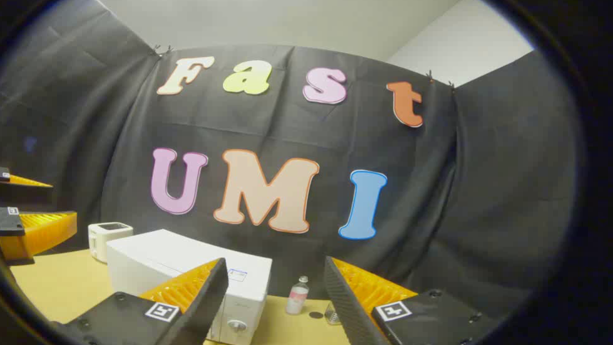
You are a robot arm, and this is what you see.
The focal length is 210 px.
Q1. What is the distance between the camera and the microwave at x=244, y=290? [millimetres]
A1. About 356 mm from the camera.

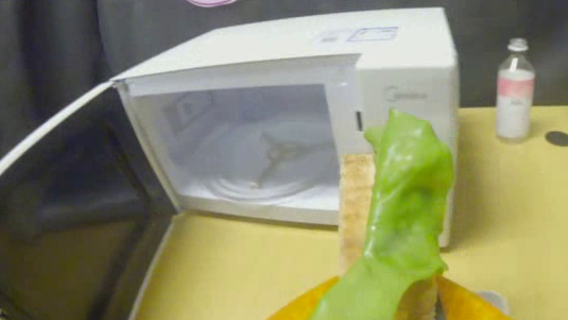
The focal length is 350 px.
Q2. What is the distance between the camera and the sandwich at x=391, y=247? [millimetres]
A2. About 106 mm from the camera.

